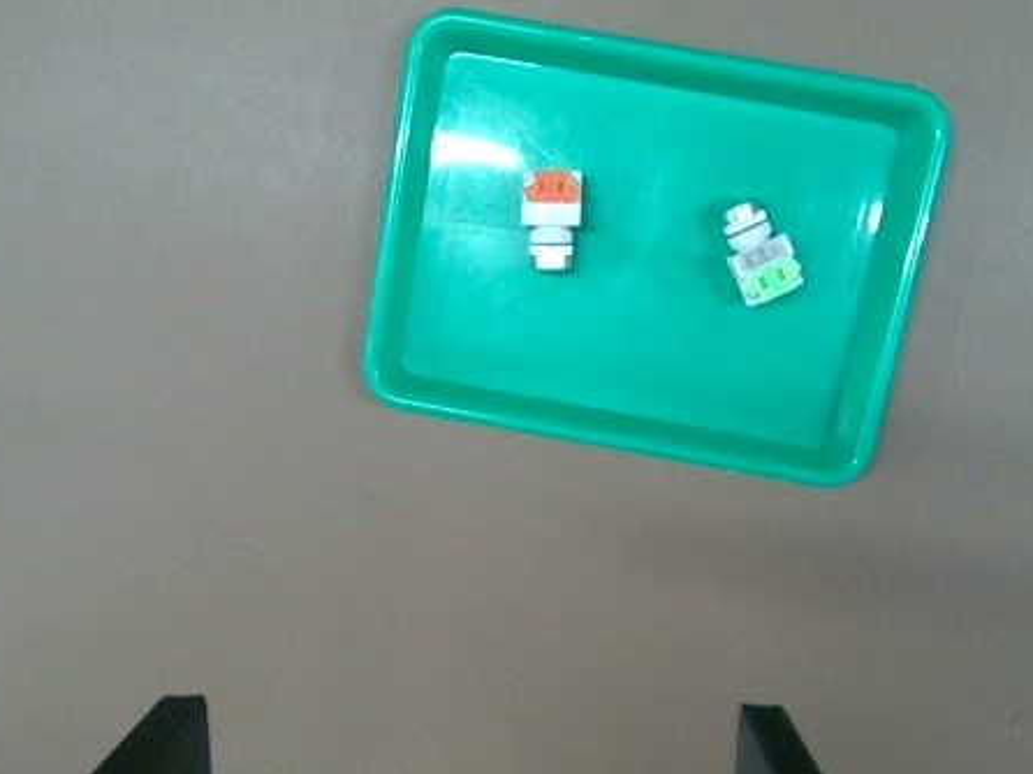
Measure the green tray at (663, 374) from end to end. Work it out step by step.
Physical size ≈ 33.5 cm
Edge pixels: (388, 202), (910, 294)
Apparent size = √((910 - 388)² + (294 - 202)²) = 530 px
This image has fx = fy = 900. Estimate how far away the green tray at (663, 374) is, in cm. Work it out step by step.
Distance = focal length × physical size / apparent size = 900 × 33.5 / 530 = 56.9 cm
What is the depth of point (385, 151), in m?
0.59
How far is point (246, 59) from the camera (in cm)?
58.3
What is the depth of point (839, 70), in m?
0.56
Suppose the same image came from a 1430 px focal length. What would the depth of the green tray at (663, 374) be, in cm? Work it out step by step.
Distance = focal length × physical size / apparent size = 1430 × 33.5 / 530 = 90.4 cm
